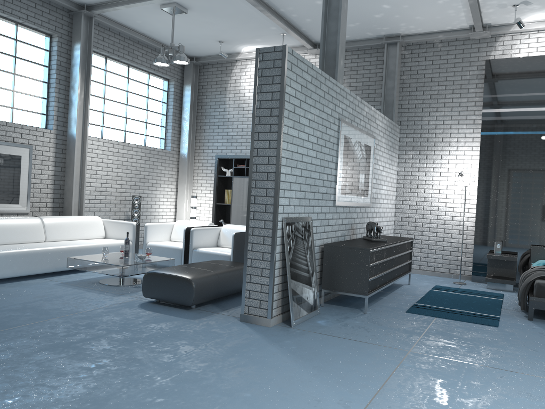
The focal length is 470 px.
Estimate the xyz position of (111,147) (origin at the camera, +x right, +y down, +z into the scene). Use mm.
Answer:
(-2875, -1012, 8427)

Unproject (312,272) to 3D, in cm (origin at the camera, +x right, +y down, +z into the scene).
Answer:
(40, 69, 475)

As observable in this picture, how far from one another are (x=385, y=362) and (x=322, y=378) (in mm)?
632

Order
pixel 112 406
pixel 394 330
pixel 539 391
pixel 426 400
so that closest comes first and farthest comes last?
pixel 112 406 < pixel 426 400 < pixel 539 391 < pixel 394 330

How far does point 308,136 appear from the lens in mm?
4718

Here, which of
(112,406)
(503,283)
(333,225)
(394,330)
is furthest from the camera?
(503,283)

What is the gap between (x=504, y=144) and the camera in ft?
23.8

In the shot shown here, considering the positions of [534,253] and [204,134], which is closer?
[534,253]

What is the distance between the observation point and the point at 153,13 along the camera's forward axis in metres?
7.58

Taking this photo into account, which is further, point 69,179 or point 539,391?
point 69,179

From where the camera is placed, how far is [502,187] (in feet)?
23.8

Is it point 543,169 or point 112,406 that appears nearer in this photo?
point 112,406

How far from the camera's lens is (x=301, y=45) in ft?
28.7

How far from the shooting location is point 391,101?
8005mm

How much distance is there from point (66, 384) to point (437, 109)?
6.98 m

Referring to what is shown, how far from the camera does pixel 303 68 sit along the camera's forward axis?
4503mm

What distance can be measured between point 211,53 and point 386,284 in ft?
20.4

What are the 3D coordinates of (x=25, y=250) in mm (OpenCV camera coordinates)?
(-2918, 537, 5571)

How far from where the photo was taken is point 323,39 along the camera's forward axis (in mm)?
5522

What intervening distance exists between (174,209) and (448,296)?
6020mm

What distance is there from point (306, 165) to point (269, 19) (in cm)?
388

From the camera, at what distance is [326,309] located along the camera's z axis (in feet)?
16.5

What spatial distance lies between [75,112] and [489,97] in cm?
648
